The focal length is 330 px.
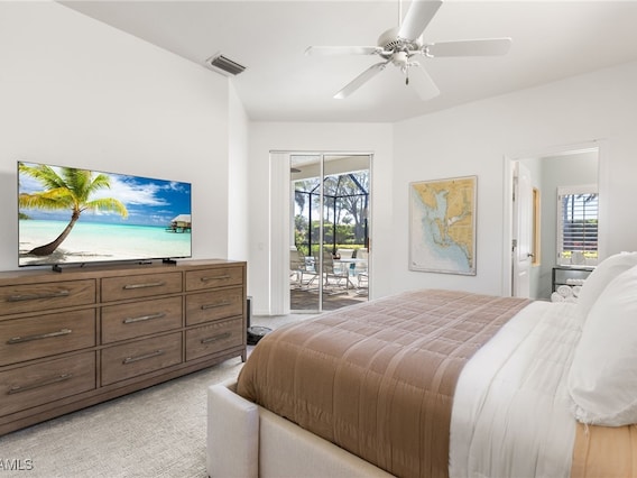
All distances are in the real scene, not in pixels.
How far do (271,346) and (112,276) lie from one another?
1363mm

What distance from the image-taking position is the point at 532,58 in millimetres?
3120

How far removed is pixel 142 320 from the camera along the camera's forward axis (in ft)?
7.72

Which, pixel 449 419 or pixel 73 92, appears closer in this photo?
pixel 449 419

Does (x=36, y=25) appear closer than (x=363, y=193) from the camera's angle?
Yes

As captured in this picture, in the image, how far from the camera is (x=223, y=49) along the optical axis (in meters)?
2.98

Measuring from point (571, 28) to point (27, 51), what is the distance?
4055 millimetres

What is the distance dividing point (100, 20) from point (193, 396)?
299cm

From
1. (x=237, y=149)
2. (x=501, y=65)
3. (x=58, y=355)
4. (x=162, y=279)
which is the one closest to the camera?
(x=58, y=355)

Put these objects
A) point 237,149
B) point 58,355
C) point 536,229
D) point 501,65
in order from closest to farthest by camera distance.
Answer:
point 58,355 < point 501,65 < point 237,149 < point 536,229

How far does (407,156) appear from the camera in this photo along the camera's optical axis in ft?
15.7

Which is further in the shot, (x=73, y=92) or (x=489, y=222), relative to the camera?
(x=489, y=222)

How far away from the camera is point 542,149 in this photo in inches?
146

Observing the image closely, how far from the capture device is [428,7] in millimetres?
1607

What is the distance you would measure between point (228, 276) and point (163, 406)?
3.49ft

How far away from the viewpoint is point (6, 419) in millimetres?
1803

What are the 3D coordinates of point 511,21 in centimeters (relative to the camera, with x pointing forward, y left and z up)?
(256, -147, 165)

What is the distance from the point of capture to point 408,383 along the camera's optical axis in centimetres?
113

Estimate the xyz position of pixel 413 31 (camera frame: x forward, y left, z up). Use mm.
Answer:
(1855, -524, 1147)

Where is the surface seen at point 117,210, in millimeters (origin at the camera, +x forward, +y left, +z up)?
(2452, 1496, 212)

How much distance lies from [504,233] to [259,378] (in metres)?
3.59

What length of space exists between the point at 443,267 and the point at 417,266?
36 centimetres

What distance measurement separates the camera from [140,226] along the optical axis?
2586 mm
